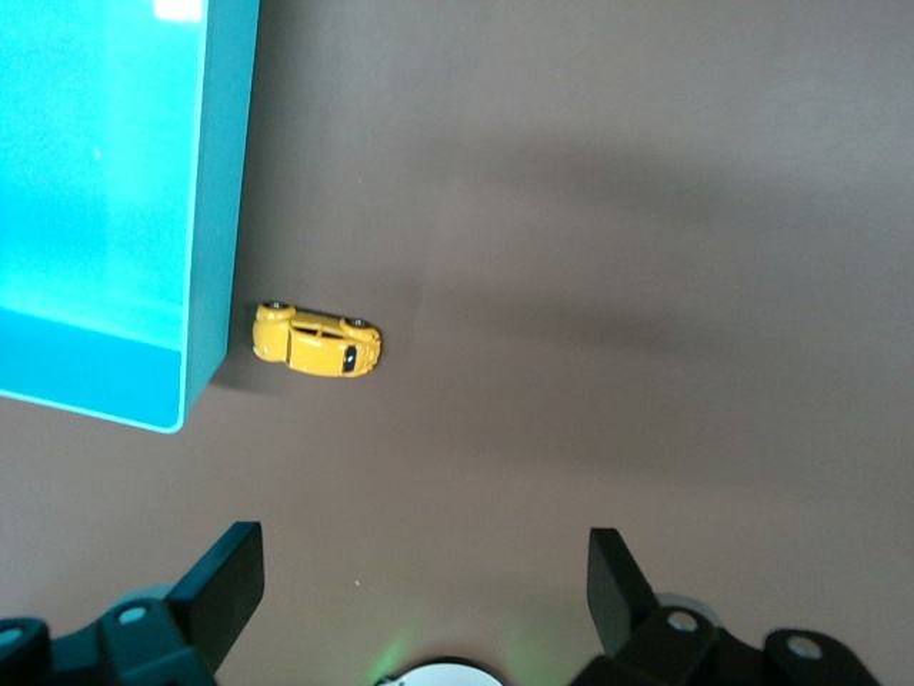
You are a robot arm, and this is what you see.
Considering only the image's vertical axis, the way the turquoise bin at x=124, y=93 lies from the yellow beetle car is up.
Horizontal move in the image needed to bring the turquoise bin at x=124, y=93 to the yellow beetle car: right.
